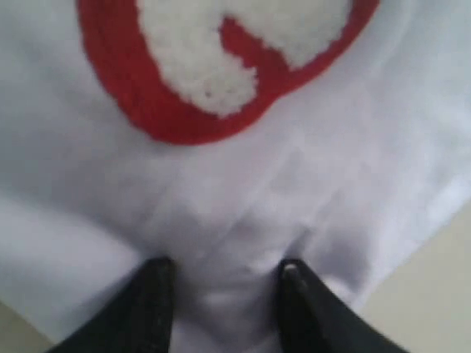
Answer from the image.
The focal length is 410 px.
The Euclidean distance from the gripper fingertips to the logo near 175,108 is 5.9 centimeters.
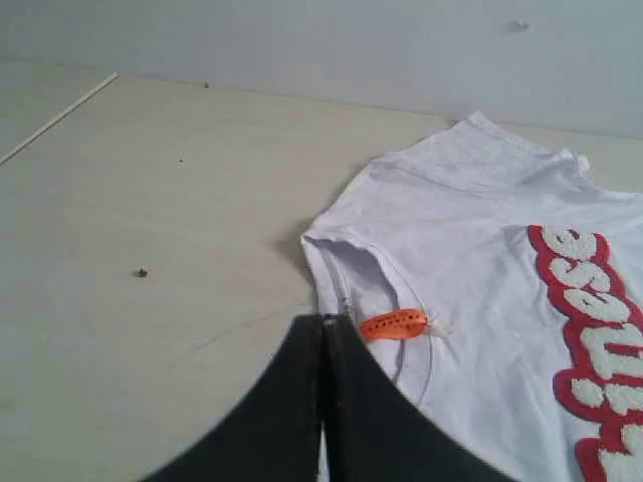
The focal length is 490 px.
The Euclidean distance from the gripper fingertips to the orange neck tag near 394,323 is 22.4 centimeters.
